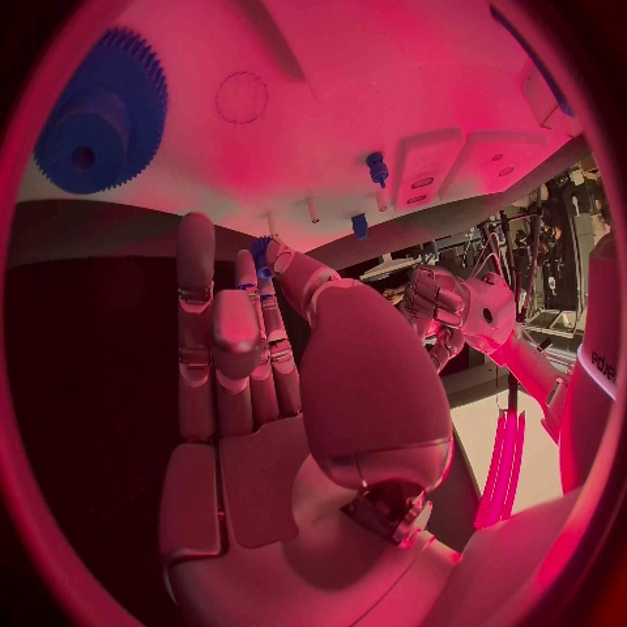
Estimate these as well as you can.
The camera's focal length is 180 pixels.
From the lens, the spot at pixel x=226, y=252 is about 22.2 cm away.
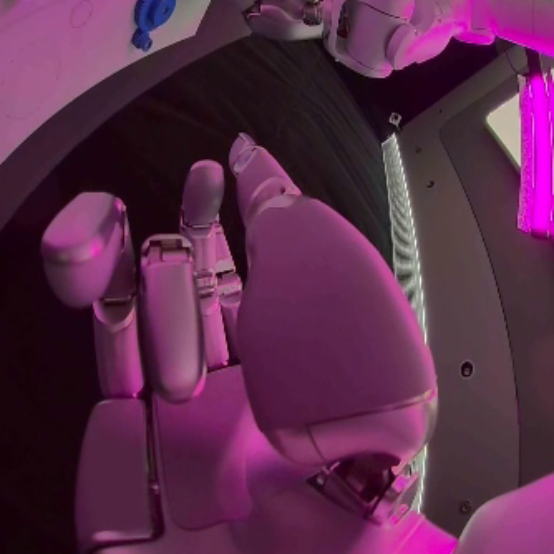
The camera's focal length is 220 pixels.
From the lens, the spot at pixel x=301, y=145 is about 118.5 cm away.
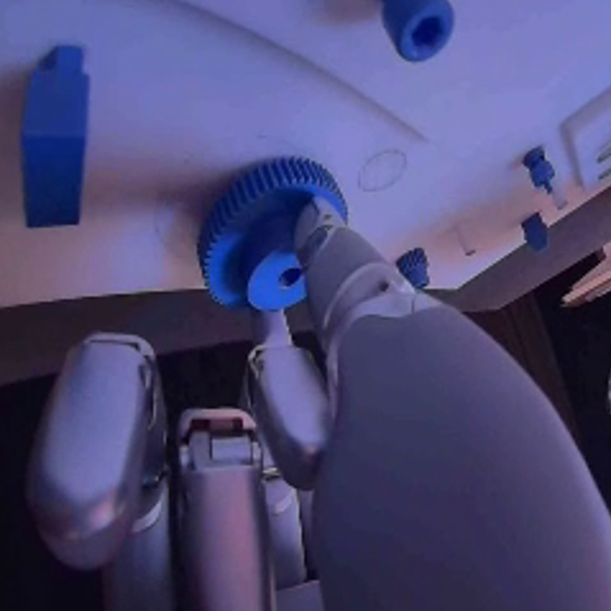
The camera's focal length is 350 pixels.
From the lens, the spot at pixel x=93, y=200 is about 9.8 cm away.
